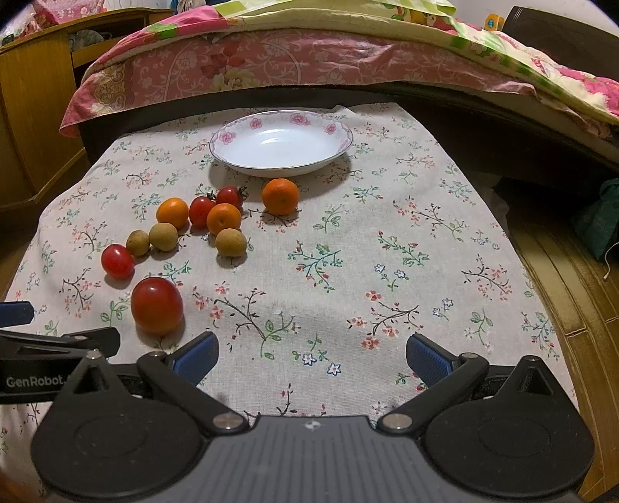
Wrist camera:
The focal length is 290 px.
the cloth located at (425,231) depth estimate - 10.7 inches
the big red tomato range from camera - 6.9 inches
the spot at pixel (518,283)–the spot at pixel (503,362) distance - 3.6 inches
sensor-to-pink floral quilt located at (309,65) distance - 16.1 inches
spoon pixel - Can't see any spoon
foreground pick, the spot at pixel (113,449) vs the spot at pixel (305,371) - The spot at pixel (113,449)
